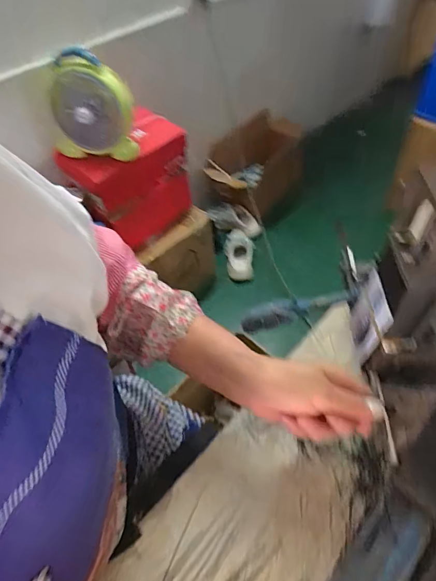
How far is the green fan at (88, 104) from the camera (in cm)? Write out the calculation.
Edges: (78, 46), (78, 158)
True size ~ 29.0 cm
Size in pixels = 158 - 46 = 112 px
Focal length ~ 380 px
Distance from the camera = focal length * true size / size in pixels = 380 * 29.0 / 112 = 98.4 cm
